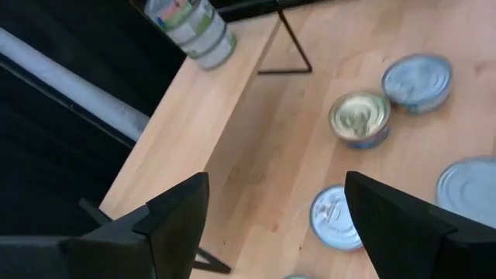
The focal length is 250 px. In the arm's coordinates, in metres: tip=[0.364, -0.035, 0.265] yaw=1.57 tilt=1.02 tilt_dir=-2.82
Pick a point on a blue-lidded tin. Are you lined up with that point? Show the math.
Blue-lidded tin: pixel (467, 179)
Going straight down, the gripper lands at: (363, 266)
Gap right in the picture ≈ 0.134 m
Gap up in the picture ≈ 0.075 m
Picture right, in the arm's axes = (cos(yaw), sin(yaw)) = (cos(1.57), sin(1.57)) = (0.001, 1.000)
Picture up, in the arm's axes = (-sin(yaw), cos(yaw)) = (-1.000, 0.001)
Move = gap right × picture right + gap up × picture up = 0.134 × (0.001, 1.000) + 0.075 × (-1.000, 0.001) = (-0.075, 0.134) m
Goal = tip + move = (0.364, -0.035) + (-0.075, 0.134) = (0.289, 0.099) m
Distance to move = √((-0.075)² + 0.134²) = 0.154 m
Lined up (within 0.02 m)? 0.154 ≥ 0.02, so no
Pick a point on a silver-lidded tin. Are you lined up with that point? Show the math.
Silver-lidded tin: pixel (417, 77)
Going straight down, the gripper lands at: (363, 266)
Gap right in the picture ≈ 0.138 m
Gap up in the picture ≈ 0.236 m
Picture right, in the arm's axes = (cos(yaw), sin(yaw)) = (cos(1.57), sin(1.57)) = (0.001, 1.000)
Picture up, in the arm's axes = (-sin(yaw), cos(yaw)) = (-1.000, 0.001)
Move = gap right × picture right + gap up × picture up = 0.138 × (0.001, 1.000) + 0.236 × (-1.000, 0.001) = (-0.236, 0.138) m
Goal = tip + move = (0.364, -0.035) + (-0.236, 0.138) = (0.128, 0.103) m
Distance to move = √((-0.236)² + 0.138²) = 0.273 m
Lined up (within 0.02 m)? 0.273 ≥ 0.02, so no
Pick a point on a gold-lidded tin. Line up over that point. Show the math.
Gold-lidded tin: pixel (360, 109)
Going straight down, the gripper lands at: (363, 266)
Gap right in the picture ≈ 0.052 m
Gap up in the picture ≈ 0.204 m
Picture right, in the arm's axes = (cos(yaw), sin(yaw)) = (cos(1.57), sin(1.57)) = (0.001, 1.000)
Picture up, in the arm's axes = (-sin(yaw), cos(yaw)) = (-1.000, 0.001)
Move = gap right × picture right + gap up × picture up = 0.052 × (0.001, 1.000) + 0.204 × (-1.000, 0.001) = (-0.204, 0.052) m
Goal = tip + move = (0.364, -0.035) + (-0.204, 0.052) = (0.160, 0.017) m
Distance to move = √((-0.204)² + 0.052²) = 0.211 m
Lined up to begin with (within 0.02 m)? 0.211 ≥ 0.02, so no
